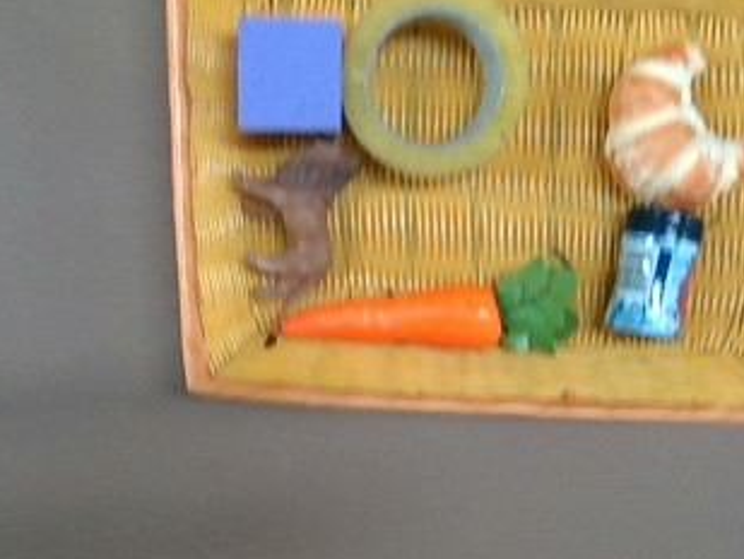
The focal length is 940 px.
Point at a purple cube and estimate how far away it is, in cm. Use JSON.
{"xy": [285, 54], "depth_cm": 53.1}
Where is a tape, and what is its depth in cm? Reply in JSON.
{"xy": [446, 3], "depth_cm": 56.1}
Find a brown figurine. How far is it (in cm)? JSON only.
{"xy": [302, 191], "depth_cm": 58.5}
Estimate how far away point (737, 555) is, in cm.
64.8
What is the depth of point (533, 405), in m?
0.576
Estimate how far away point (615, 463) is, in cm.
63.7
